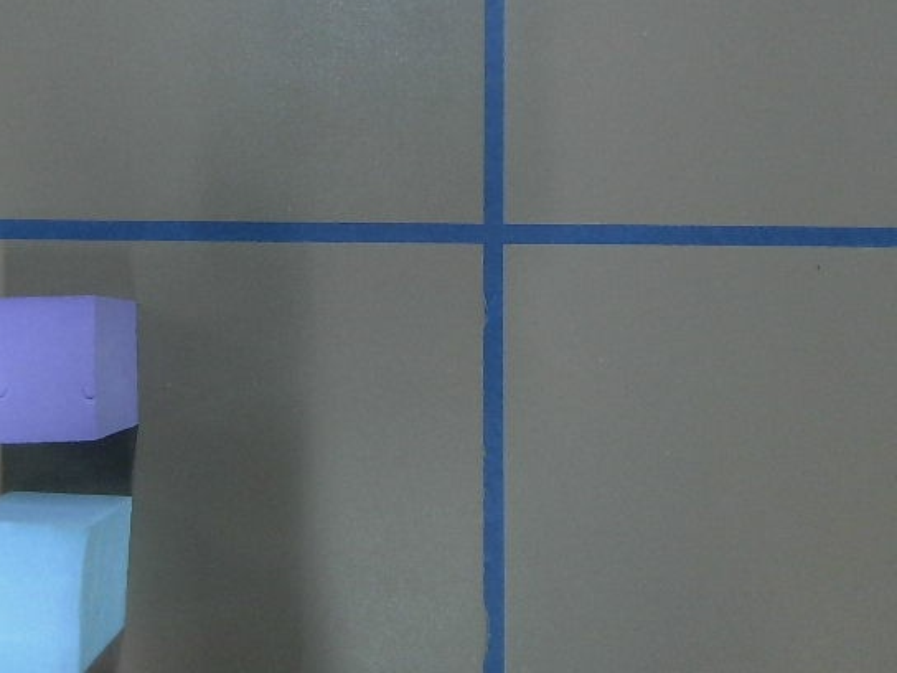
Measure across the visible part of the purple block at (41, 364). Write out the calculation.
Real size ~ 6.0 cm
Edges: (40, 298), (43, 443)
Size in pixels = sqrt((43 - 40)**2 + (443 - 298)**2) = 145 px
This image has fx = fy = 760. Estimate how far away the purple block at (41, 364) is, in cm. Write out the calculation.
Distance from the camera = focal length * real size / size in pixels = 760 * 6.0 / 145 = 31.4 cm
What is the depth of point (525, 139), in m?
0.39
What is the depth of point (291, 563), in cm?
37.2
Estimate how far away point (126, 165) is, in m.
0.39
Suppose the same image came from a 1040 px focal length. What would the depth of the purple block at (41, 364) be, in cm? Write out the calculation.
Distance from the camera = focal length * real size / size in pixels = 1040 * 6.0 / 145 = 43.0 cm
